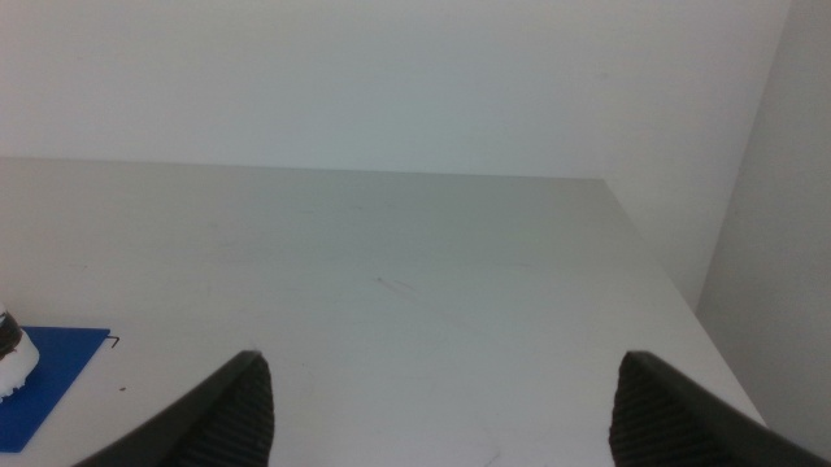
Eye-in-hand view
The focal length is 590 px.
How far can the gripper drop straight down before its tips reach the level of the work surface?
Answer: 6.8 inches
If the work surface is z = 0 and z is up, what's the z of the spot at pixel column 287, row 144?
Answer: 1.0 inches
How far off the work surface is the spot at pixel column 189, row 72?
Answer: 3.9 inches
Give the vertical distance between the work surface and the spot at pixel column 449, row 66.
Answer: 4.7 inches
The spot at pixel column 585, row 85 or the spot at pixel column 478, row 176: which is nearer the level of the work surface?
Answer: The spot at pixel column 478, row 176
